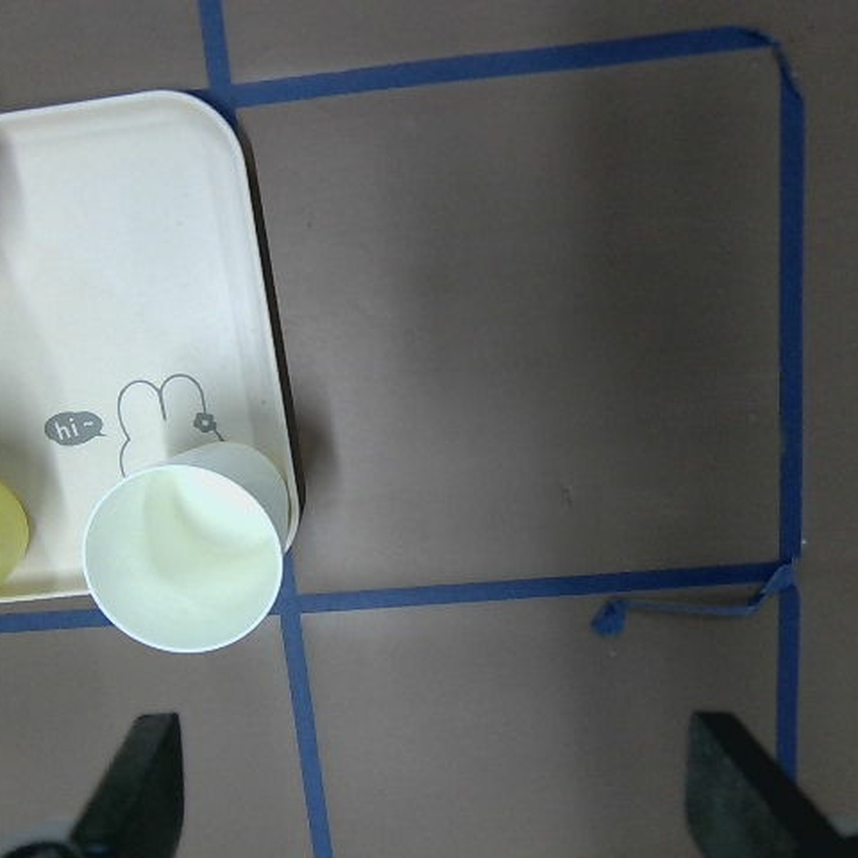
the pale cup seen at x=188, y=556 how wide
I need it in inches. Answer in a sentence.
It's about 3.1 inches across.
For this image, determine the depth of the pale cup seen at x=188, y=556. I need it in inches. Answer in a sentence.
That's 15.0 inches.
